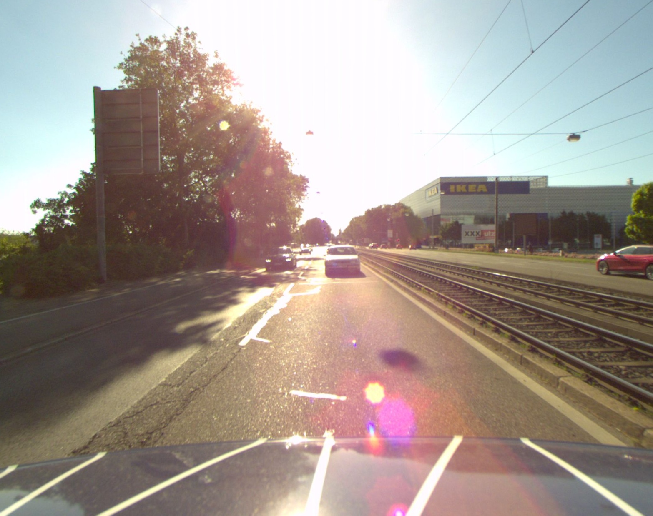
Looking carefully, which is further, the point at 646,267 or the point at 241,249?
the point at 241,249

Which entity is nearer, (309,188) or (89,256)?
(89,256)

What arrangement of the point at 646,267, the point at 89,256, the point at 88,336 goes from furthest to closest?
1. the point at 646,267
2. the point at 89,256
3. the point at 88,336

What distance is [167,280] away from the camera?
17.4m

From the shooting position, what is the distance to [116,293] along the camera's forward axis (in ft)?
44.0

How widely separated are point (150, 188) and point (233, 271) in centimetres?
850

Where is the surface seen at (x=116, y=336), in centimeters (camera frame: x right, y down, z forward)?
(-406, 150, 740)

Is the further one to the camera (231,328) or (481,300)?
(481,300)

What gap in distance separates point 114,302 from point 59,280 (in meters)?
2.76

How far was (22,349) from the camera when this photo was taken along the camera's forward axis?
631cm

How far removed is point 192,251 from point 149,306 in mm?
14328

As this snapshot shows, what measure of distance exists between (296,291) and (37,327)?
284 inches

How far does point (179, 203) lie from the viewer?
1058 inches

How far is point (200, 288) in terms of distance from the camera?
14.6 metres

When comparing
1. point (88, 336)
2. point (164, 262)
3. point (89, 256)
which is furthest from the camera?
point (164, 262)

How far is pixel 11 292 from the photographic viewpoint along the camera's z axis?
481 inches

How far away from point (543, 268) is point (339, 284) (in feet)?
53.5

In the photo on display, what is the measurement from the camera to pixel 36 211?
69.6ft

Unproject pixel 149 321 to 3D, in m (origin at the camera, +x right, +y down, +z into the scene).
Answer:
(-4.05, 1.45, 8.74)

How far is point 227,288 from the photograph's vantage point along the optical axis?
15110mm

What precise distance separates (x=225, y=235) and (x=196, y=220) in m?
7.17

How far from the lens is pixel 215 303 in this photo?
11.2 meters

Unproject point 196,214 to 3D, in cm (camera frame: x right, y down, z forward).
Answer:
(-1061, -359, 3078)
